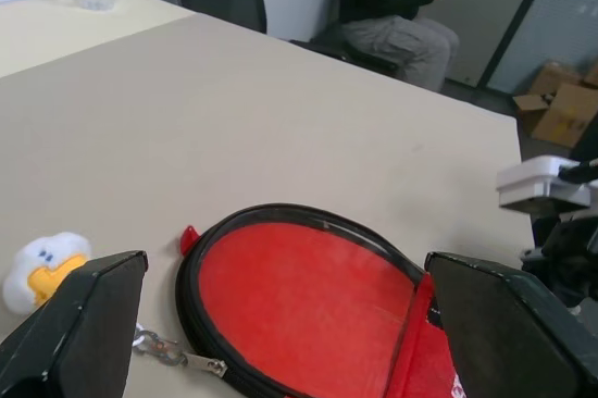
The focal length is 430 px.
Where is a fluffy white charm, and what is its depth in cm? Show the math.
Position in the image: (49, 259)
Edge pixels: (6, 302), (75, 234)
Size in pixels = sqrt((75 - 6)**2 + (302 - 234)**2) = 97 px
Actual size ~ 5.3 cm
Depth = focal length * actual size / size in pixels = 430 * 5.3 / 97 = 23.5 cm
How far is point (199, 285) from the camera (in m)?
0.268
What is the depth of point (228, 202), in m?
0.349
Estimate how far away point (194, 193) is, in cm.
34.9
